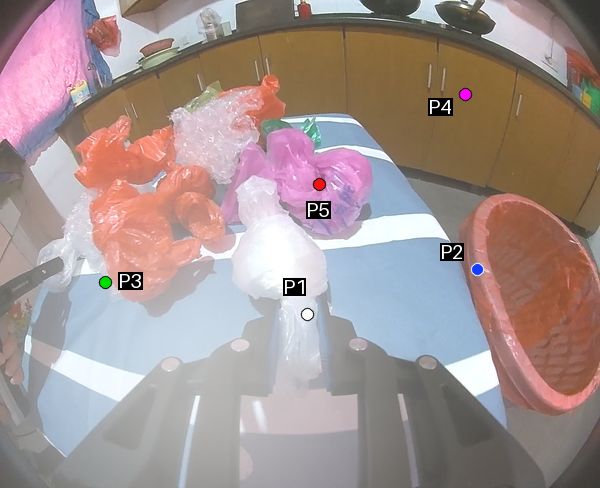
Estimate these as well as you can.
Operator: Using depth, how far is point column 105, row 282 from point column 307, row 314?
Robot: 22.5 cm.
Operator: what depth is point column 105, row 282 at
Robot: 18.1 cm.
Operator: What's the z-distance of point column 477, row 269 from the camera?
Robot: 14.7 cm.
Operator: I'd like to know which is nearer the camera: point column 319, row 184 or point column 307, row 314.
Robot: Point column 307, row 314.
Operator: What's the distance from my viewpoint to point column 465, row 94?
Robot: 60.2 cm.
